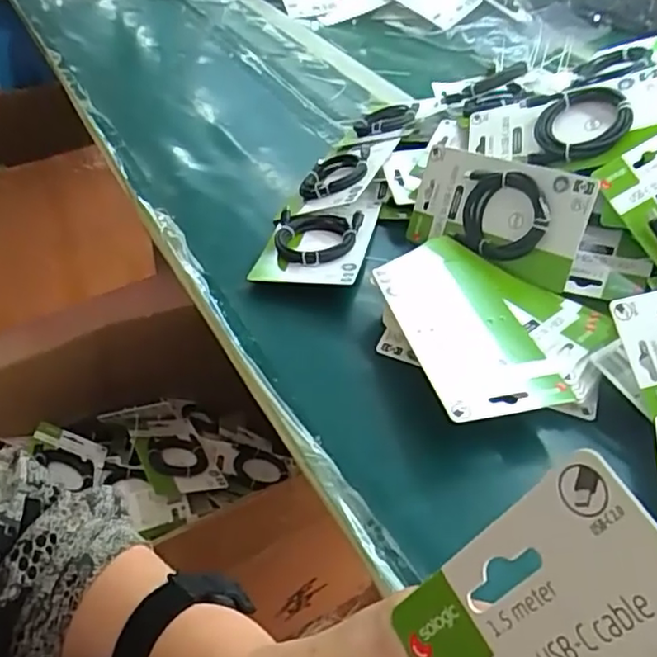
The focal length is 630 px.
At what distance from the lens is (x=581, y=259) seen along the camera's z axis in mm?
573

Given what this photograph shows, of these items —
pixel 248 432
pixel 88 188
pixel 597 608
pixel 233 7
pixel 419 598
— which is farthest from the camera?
pixel 88 188

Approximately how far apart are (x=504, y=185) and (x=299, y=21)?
848 mm

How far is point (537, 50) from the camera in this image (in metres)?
1.109

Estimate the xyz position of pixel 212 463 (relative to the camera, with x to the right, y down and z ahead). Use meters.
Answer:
(-0.164, 0.191, 0.897)

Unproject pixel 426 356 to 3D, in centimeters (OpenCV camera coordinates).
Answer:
(7.7, 2.2, 50.0)

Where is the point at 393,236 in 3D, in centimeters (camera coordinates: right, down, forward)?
(7.0, -9.9, 68.1)

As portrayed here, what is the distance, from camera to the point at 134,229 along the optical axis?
1.483 meters

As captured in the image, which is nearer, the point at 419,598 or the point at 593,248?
the point at 419,598

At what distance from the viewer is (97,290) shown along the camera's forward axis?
5.281 feet

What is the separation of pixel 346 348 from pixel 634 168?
0.952ft

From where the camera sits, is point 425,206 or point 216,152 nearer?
point 425,206

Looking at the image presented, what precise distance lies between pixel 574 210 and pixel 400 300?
0.174 meters

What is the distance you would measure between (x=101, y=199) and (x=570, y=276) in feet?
3.856

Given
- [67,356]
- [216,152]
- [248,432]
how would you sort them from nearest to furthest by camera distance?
[216,152] → [67,356] → [248,432]

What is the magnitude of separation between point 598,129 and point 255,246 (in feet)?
1.137

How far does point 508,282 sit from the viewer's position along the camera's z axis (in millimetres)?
574

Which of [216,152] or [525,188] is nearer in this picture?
[525,188]

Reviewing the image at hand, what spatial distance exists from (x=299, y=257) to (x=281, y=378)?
0.134 m

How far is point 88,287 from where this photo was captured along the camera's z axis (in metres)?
1.606

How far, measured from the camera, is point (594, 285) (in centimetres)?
56.1

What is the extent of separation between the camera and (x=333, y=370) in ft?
1.726

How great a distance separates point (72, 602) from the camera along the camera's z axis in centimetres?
29.0
